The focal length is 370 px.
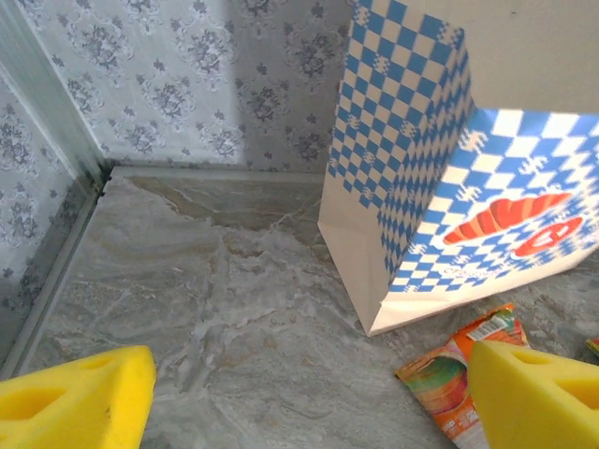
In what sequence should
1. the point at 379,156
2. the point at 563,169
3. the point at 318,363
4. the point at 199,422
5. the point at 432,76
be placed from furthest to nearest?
the point at 318,363 → the point at 199,422 → the point at 379,156 → the point at 432,76 → the point at 563,169

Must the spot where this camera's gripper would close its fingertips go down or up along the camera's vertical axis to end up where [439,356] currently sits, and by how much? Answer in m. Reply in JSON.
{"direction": "down", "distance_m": 0.088}

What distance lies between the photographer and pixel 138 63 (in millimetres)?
409

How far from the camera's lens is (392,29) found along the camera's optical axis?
0.231 metres

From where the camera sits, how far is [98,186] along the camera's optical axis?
0.531m

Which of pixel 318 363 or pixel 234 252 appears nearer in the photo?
pixel 318 363

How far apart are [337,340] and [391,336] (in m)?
0.057

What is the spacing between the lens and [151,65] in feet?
1.347

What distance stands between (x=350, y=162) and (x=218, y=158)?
0.251m

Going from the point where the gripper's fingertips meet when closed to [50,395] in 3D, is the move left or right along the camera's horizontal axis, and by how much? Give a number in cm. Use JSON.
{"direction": "left", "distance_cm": 5.0}

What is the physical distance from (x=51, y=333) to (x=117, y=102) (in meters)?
0.277

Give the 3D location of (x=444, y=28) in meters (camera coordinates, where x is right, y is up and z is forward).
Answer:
(0.081, 0.113, 0.210)

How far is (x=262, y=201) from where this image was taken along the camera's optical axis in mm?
483

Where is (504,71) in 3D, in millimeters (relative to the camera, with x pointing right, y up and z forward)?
(98, 75, 178)

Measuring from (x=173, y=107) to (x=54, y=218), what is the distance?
0.215 metres

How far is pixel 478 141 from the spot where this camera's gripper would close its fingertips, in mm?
136

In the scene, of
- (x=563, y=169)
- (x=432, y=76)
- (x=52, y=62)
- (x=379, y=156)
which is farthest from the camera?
(x=52, y=62)

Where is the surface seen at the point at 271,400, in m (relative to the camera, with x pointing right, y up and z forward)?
(-0.030, -0.165, 0.342)

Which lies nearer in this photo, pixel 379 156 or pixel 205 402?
pixel 379 156

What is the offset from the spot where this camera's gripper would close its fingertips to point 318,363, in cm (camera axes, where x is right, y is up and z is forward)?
(1.3, -10.2, 27.1)

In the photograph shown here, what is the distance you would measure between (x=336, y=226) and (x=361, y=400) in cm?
18.0

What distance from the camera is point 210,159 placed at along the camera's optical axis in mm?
523

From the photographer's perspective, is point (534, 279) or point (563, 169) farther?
point (534, 279)

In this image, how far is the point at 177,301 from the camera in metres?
0.398

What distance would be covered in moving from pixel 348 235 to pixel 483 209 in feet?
0.624

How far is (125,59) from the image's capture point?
405 millimetres

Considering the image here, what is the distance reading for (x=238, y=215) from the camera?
0.468 m
